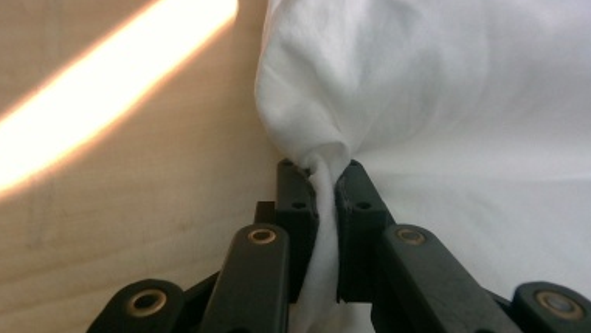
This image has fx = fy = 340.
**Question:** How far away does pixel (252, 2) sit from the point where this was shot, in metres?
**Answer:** That's 0.180 metres.

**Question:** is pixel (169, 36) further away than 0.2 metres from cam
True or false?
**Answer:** False.

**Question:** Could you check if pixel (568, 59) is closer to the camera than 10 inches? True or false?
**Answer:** True.

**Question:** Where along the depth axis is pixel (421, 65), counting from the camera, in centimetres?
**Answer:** The depth is 14.8 centimetres.

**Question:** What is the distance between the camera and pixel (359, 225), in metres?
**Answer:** Its depth is about 0.078 metres.

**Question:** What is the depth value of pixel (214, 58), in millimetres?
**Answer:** About 163 millimetres.

